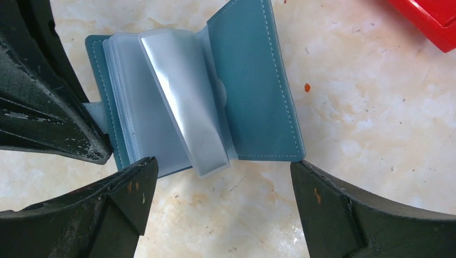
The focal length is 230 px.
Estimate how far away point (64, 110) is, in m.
0.126
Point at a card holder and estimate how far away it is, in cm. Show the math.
Pixel: (193, 88)
Edge pixels: (106, 117), (285, 75)
Size in the image = sqrt((285 - 106)**2 + (117 - 75)**2) = 184 px
Actual size ~ 11.3 cm
Depth = focal length * actual size / size in the image = 230 * 11.3 / 184 = 14.1 cm
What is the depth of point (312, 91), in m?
0.189
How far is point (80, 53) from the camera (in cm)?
22.0
